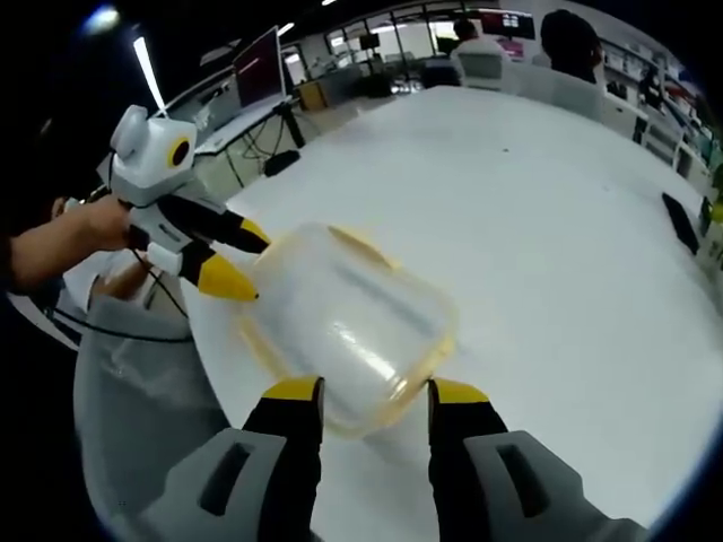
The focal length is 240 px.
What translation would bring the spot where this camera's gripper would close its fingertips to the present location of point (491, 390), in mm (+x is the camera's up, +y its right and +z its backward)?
(-37, 85, -31)

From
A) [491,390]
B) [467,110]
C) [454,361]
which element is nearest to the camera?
[491,390]

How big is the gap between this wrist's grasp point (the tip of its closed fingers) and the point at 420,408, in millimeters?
70

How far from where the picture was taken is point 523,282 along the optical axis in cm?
20.4

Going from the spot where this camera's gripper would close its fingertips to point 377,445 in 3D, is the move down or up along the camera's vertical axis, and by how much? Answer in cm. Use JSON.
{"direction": "down", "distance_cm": 8.0}

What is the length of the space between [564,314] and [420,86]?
4.823 metres

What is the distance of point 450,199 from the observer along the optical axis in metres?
0.299

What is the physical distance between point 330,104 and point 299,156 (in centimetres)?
448.3

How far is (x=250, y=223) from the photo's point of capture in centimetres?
21.1

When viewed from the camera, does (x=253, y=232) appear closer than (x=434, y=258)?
Yes

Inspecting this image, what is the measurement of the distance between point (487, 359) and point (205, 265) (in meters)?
0.232

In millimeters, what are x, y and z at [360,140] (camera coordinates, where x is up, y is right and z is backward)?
(317, -25, -504)

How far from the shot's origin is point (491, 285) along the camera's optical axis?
8.38 inches

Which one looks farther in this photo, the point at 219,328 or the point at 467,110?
the point at 467,110

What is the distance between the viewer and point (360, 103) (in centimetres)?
355.9

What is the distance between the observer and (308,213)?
0.357m

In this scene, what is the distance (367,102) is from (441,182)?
14.347ft

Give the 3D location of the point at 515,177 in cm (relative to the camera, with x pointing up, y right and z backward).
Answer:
(15.0, 22.3, -30.0)

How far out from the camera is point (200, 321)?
11.19 inches

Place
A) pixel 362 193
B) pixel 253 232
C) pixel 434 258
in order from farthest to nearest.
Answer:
pixel 362 193
pixel 434 258
pixel 253 232

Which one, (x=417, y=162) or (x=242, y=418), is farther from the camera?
(x=417, y=162)

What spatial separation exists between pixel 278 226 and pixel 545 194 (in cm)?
41.4

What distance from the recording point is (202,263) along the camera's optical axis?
14.3 centimetres

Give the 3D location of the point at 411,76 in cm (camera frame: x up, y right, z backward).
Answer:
(390.5, 79.4, -346.1)

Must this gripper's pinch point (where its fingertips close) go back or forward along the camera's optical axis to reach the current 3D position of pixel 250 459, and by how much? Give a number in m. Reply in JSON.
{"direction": "back", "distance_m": 0.084}

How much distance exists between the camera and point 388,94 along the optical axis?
363.7cm

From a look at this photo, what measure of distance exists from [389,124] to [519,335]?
0.580 m
